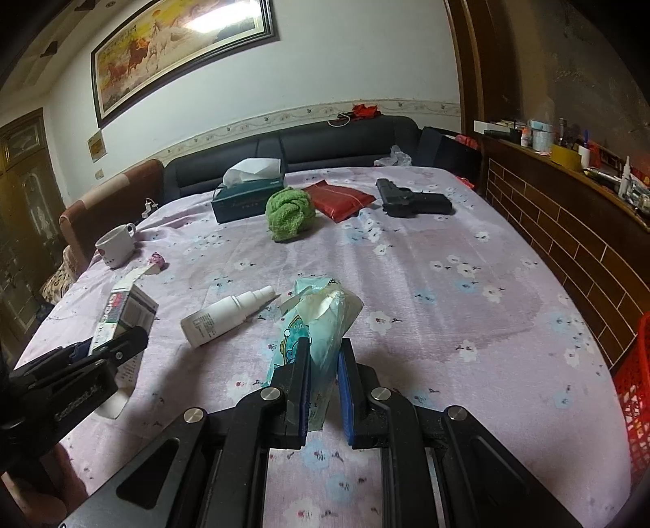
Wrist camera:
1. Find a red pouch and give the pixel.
<339, 200>
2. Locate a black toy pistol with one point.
<410, 201>
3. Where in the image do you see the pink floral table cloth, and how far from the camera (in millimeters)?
<467, 304>, 211 millimeters
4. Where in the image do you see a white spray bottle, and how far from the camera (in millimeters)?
<228, 315>, 219 millimeters
